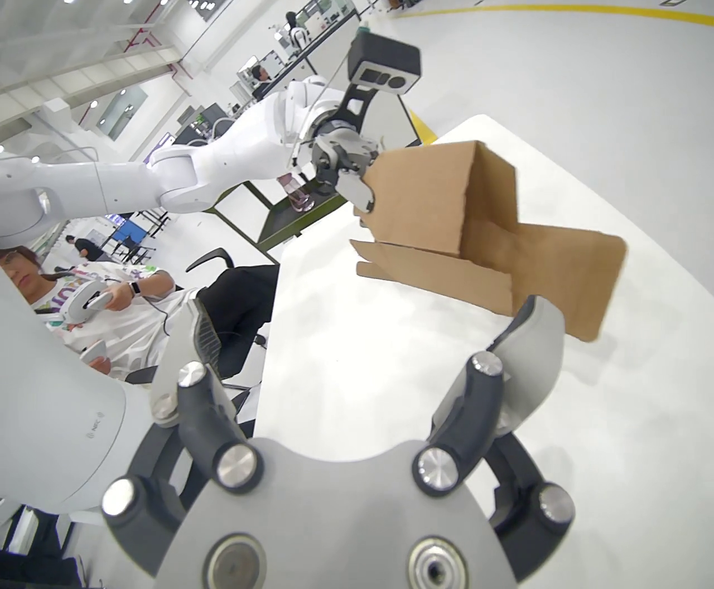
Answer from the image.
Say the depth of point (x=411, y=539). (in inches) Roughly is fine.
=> Its depth is about 2 inches.
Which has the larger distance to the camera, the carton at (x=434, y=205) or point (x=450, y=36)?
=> Point (x=450, y=36) sits farther back.
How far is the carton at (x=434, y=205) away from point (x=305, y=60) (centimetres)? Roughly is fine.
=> Roughly 160 centimetres.
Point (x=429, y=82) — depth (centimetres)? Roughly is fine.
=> Estimated at 217 centimetres.
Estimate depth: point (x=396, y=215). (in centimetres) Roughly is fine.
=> 23 centimetres, roughly.
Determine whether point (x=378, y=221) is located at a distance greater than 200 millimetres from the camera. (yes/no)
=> yes
